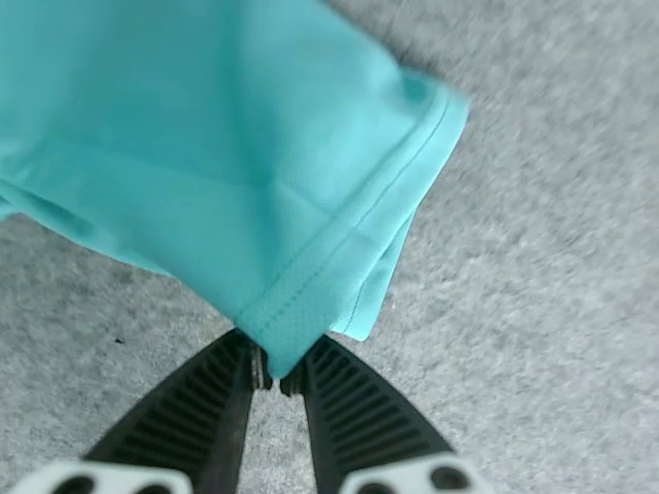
Work out how far the surface at (x=438, y=418) is from the camera's viewpoint. Roughly is fine. Answer: 257 mm.
Between the surface at (x=176, y=298) and the surface at (x=447, y=389), how far is it? Roughly is fine. Answer: 151 mm.
depth of the surface at (x=467, y=283)
Roughly is fine. Answer: 242 mm.
What's nearer the camera in this picture, the surface at (x=401, y=62) or the surface at (x=447, y=389)? Answer: The surface at (x=401, y=62).
